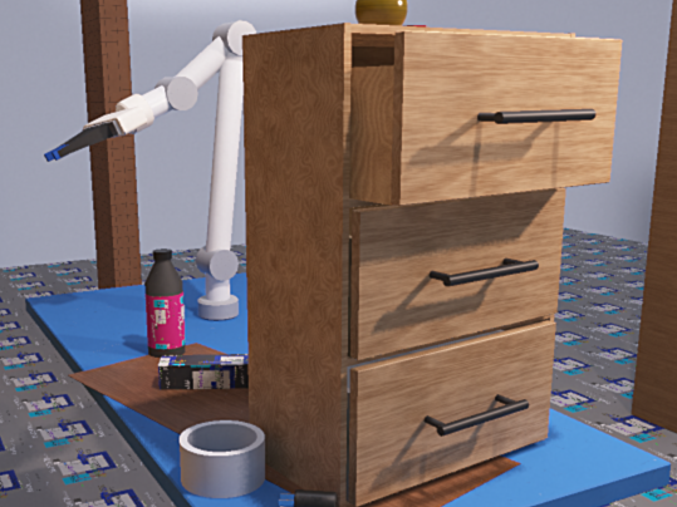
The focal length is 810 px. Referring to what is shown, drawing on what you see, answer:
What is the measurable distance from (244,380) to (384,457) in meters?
0.374

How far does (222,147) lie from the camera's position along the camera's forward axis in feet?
4.751

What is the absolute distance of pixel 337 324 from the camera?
2.523 feet

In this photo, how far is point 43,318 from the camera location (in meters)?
1.490

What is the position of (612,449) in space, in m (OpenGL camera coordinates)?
(0.320, -0.231, -0.966)

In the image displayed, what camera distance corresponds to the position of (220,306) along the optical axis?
1476 millimetres

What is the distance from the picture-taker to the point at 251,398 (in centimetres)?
91.6

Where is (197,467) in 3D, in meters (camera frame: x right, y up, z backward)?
(-0.146, -0.222, -0.824)

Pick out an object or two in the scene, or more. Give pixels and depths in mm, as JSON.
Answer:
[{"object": "charger", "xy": [310, 506], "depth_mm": 771}, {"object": "box", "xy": [204, 372], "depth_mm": 1129}, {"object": "bottle", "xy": [165, 306], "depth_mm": 1251}]

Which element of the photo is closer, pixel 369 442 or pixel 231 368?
pixel 369 442

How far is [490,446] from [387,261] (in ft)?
0.913

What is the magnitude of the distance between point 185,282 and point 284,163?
1.026 metres

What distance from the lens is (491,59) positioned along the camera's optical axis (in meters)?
0.736

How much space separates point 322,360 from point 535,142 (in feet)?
0.958

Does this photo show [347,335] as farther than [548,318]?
No

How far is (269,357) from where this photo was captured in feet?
2.869

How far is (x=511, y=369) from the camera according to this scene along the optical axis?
910 mm

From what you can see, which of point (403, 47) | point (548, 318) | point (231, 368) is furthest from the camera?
point (231, 368)
